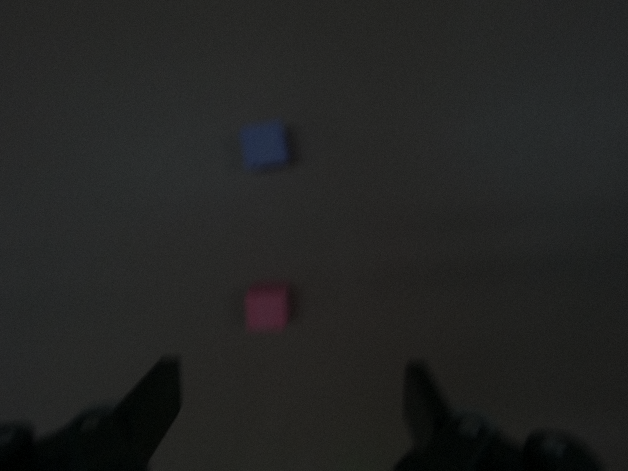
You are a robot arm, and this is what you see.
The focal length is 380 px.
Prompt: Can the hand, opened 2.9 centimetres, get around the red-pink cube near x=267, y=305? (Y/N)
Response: N

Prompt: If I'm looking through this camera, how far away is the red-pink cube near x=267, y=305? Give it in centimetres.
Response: 59.4

